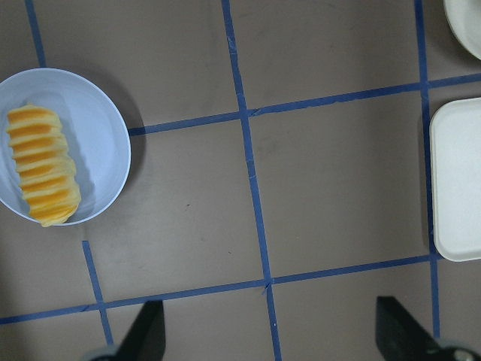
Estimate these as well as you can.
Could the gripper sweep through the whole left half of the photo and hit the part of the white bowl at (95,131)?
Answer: yes
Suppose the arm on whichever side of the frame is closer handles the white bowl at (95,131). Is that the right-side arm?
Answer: no
